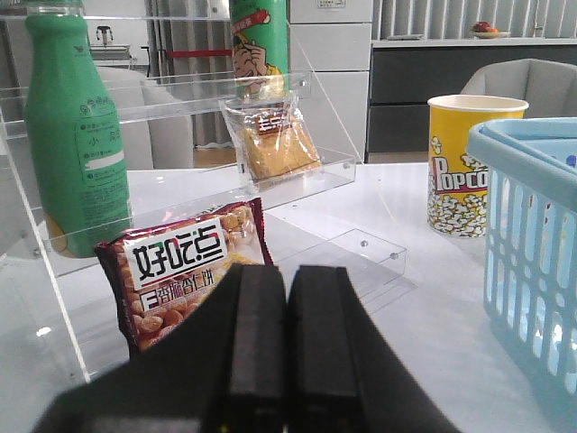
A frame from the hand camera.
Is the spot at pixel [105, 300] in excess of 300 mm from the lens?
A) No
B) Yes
B)
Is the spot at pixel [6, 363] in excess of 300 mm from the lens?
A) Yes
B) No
A)
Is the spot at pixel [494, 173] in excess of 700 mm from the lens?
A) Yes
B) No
B)
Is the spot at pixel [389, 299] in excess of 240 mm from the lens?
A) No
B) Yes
B)
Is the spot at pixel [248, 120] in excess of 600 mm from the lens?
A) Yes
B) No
B)
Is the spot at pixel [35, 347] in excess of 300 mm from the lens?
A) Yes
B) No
A)
